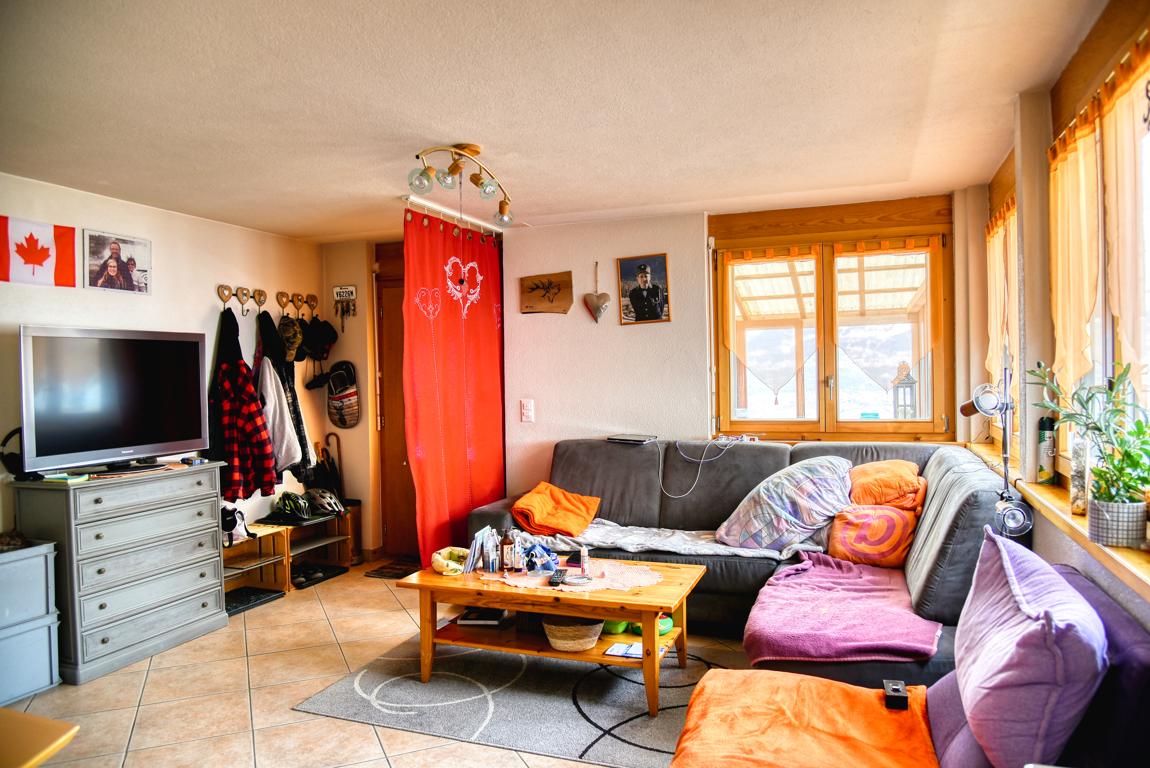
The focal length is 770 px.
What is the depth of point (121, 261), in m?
3.97
